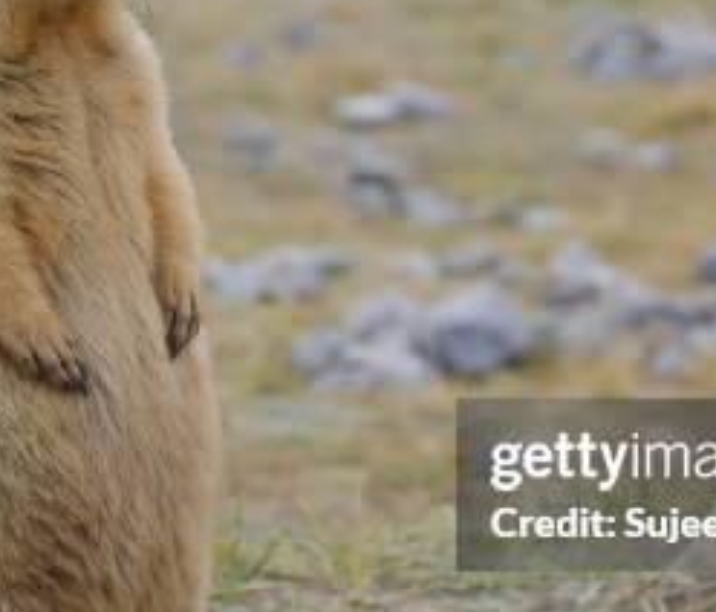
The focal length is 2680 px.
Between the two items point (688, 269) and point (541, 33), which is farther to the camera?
point (541, 33)

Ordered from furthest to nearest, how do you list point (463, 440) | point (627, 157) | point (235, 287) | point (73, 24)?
point (627, 157) > point (235, 287) > point (463, 440) > point (73, 24)

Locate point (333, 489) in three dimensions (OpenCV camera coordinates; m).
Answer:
(-0.07, 0.55, 8.06)

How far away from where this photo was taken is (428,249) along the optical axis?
10640 millimetres

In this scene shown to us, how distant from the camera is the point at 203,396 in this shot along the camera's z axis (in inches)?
215

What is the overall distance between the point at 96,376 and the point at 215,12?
8525 mm

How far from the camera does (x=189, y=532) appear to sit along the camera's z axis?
5.33 m

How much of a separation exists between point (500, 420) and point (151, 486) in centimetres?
341

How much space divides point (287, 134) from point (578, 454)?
4742mm

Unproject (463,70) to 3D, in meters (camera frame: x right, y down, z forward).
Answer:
(0.51, -1.14, 12.93)

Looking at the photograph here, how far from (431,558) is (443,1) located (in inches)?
303

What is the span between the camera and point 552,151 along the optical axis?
12.0 m

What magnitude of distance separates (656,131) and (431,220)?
1.74 metres

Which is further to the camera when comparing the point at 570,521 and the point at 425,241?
the point at 425,241

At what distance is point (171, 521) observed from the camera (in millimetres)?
5272

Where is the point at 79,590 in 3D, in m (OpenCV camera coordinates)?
(-0.54, 0.55, 5.19)

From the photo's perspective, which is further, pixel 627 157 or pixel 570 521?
pixel 627 157

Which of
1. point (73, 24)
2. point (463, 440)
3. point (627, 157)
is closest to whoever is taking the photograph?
point (73, 24)

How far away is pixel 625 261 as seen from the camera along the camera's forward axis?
414 inches

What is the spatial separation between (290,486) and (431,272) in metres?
2.30

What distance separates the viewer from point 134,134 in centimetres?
536

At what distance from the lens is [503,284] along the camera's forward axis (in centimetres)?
1015

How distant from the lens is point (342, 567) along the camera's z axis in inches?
257
